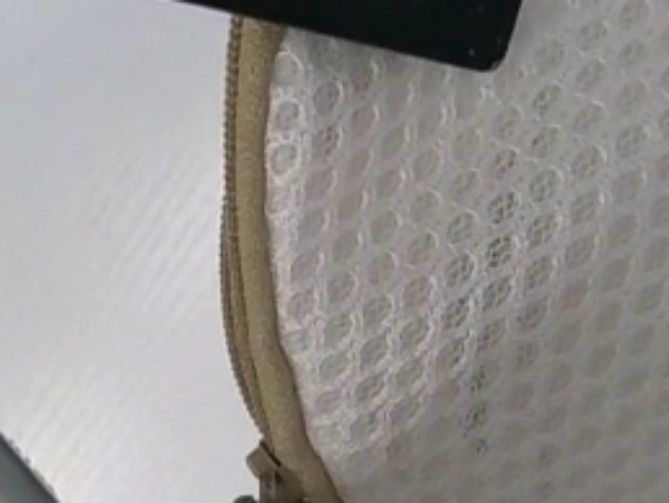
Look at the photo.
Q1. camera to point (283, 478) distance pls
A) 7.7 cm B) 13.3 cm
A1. B

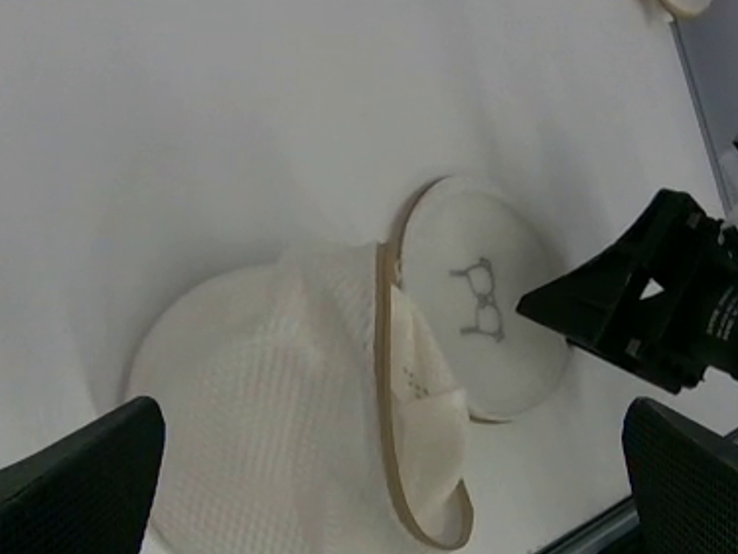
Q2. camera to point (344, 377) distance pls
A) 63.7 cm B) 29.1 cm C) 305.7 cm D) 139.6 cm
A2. B

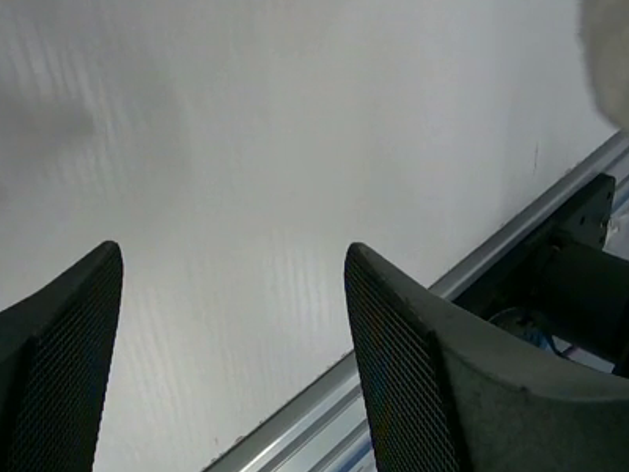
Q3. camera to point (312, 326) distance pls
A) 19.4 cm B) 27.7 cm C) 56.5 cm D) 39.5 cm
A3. B

